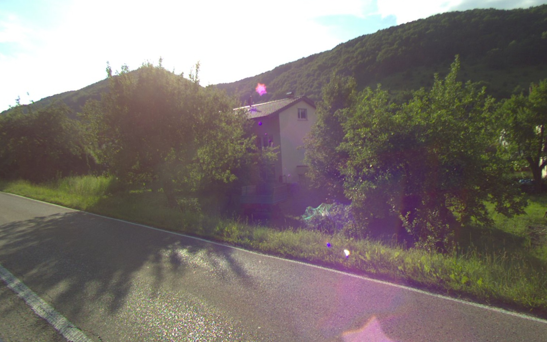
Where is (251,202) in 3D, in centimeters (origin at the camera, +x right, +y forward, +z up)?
(-111, 1825, -152)

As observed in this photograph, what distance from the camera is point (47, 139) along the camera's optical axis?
1302 inches

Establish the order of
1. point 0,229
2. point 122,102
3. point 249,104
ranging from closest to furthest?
point 0,229 → point 122,102 → point 249,104

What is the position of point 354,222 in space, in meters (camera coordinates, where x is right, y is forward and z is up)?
(3.28, 14.79, -2.00)

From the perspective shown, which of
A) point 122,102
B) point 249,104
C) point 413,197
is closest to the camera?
point 413,197

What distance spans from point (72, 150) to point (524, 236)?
104ft

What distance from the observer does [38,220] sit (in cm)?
942

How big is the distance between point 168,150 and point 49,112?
2104cm

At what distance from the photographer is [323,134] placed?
69.2 feet

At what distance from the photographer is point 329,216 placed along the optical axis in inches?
602

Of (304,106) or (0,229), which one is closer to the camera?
(0,229)

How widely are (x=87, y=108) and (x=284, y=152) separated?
20689 millimetres

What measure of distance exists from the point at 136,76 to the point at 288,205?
42.0 ft

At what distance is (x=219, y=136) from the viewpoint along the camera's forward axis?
15531 mm

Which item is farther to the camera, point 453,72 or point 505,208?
point 453,72

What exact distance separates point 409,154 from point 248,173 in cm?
1478

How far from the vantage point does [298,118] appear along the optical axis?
1382 inches

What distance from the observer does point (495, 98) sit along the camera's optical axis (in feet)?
31.9

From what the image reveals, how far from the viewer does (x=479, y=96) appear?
8.87 meters

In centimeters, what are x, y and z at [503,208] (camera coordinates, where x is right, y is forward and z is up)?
(511, 810, -81)

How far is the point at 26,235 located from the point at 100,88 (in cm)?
855

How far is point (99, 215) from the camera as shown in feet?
33.8

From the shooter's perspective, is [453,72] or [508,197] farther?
[453,72]
